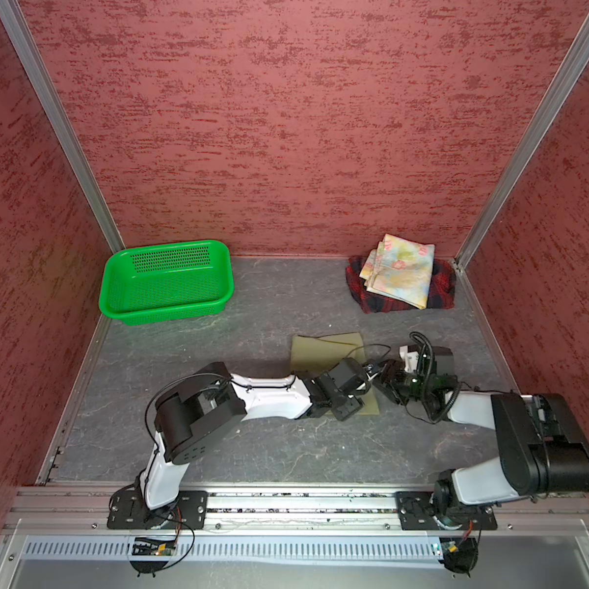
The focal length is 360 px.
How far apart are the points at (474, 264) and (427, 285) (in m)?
0.286
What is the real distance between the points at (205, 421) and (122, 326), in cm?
68.6
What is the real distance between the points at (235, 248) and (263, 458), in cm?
70.2
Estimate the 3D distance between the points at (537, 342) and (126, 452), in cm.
106.0
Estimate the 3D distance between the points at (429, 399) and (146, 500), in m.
0.565
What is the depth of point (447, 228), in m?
1.185
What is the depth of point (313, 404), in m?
0.639
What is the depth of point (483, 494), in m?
0.582
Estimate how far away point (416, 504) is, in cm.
75.7
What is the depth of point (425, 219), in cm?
115.2
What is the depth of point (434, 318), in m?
1.088
